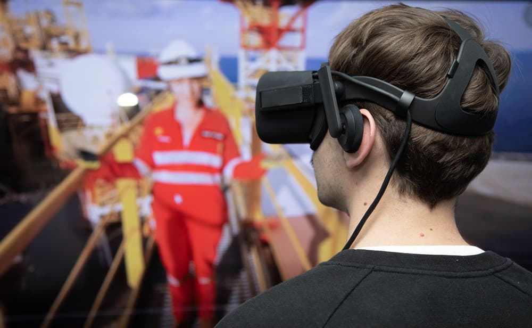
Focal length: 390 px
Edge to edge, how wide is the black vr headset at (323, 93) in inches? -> 7.8
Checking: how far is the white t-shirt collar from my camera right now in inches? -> 16.5
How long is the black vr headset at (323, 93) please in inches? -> 11.0
